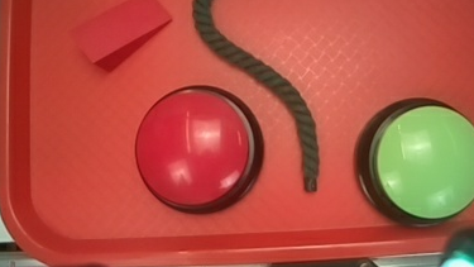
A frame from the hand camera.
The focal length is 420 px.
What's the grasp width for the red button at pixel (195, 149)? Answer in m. 0.083 m
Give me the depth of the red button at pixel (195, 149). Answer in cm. 26.4 cm
